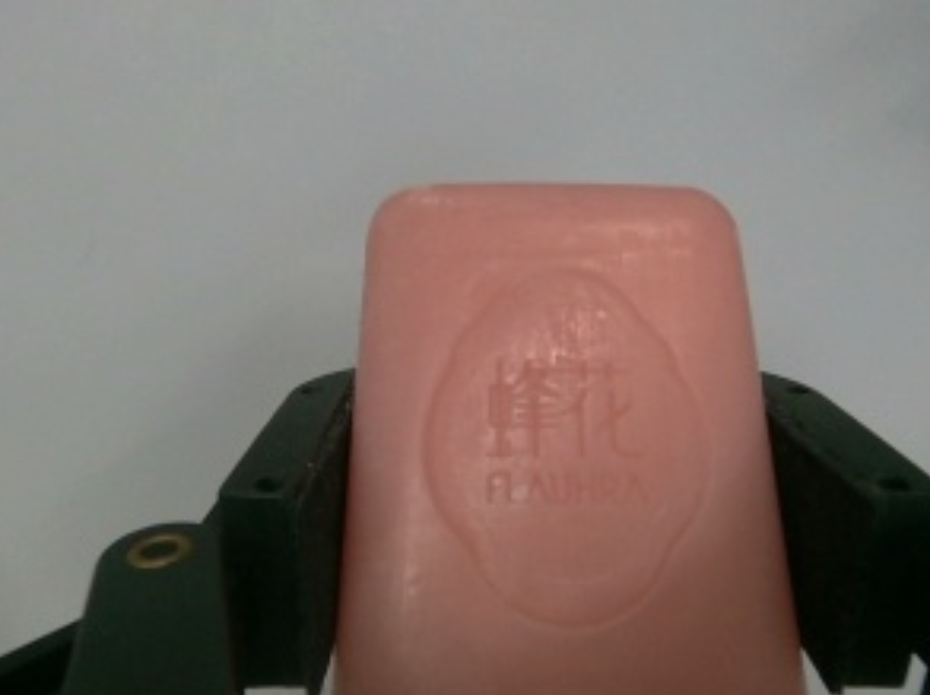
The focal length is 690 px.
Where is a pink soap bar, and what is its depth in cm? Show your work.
Pixel: (563, 477)
Edges: (353, 474), (772, 474)
Span in the image = 772 - 353 = 419 px
Real span ~ 4.4 cm
Depth = focal length * real span / span in the image = 690 * 4.4 / 419 = 7.2 cm
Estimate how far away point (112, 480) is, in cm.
16.1
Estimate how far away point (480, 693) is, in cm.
6.3
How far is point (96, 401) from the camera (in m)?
0.170
